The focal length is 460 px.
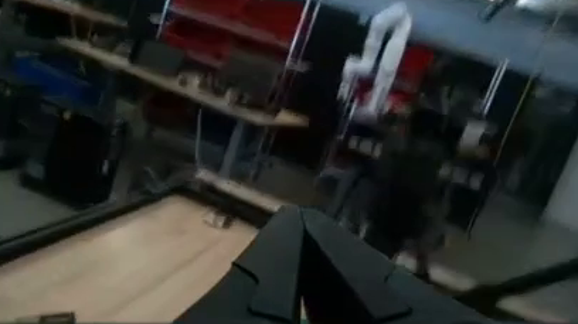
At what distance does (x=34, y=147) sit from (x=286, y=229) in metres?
2.814

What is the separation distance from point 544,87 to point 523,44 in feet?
1.309

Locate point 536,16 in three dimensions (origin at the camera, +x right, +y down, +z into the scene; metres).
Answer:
(2.029, -1.204, 3.869)

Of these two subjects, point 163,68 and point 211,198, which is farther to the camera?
point 163,68

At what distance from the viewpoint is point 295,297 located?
6.6cm

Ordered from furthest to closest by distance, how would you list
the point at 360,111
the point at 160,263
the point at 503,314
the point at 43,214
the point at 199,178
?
the point at 360,111, the point at 43,214, the point at 199,178, the point at 503,314, the point at 160,263

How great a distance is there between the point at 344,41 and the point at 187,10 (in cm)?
132.8

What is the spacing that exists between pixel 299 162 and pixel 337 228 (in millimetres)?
3913

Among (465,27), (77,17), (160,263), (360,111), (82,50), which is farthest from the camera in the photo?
(465,27)

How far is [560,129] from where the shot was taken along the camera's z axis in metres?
4.008

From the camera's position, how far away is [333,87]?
3835 millimetres

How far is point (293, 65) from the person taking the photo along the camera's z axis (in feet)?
12.382

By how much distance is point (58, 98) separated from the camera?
97.92 inches

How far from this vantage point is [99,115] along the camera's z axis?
240.1 centimetres

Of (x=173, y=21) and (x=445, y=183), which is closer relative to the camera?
(x=445, y=183)

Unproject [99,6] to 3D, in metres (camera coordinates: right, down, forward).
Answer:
(-1.638, -1.349, 3.812)

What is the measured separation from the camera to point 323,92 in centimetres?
385.1

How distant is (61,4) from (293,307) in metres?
3.920

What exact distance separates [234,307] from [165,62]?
3.077 metres

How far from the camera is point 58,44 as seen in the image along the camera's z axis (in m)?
3.367

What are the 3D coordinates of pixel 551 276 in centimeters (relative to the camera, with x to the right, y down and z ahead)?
(37.2, 16.3, 68.1)

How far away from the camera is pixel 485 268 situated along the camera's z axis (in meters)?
3.640

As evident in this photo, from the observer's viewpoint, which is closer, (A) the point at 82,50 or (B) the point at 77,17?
(A) the point at 82,50
